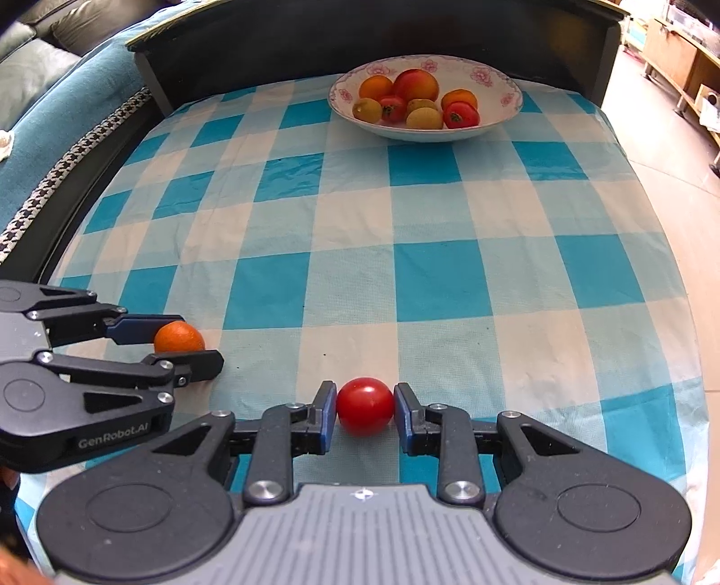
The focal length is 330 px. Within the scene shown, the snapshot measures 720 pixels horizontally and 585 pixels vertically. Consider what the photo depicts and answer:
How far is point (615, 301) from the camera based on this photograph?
167 mm

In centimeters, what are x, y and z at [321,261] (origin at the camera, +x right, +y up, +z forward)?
(-2.7, 3.4, 21.8)

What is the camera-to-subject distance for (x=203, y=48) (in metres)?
0.306

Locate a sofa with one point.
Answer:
(44,90)

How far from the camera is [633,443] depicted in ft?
0.416

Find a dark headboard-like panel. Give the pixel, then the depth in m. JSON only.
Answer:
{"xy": [270, 41], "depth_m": 0.303}

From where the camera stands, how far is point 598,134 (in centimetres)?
23.6

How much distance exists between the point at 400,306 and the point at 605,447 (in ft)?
0.473

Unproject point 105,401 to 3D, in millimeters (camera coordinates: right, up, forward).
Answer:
(-102, -35, 101)

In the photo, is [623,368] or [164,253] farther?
[164,253]

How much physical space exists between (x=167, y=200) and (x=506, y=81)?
35.5 centimetres

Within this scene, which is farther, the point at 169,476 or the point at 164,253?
the point at 164,253

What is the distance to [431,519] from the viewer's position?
4.9 cm

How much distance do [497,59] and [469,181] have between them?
21.8cm

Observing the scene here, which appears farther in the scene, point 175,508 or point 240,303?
point 240,303

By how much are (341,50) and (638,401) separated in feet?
1.465

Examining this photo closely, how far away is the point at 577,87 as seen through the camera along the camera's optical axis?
0.922 feet

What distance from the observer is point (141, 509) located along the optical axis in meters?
0.043

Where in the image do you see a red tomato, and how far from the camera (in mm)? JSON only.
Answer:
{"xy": [365, 405], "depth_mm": 130}

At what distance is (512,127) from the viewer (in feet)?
0.850
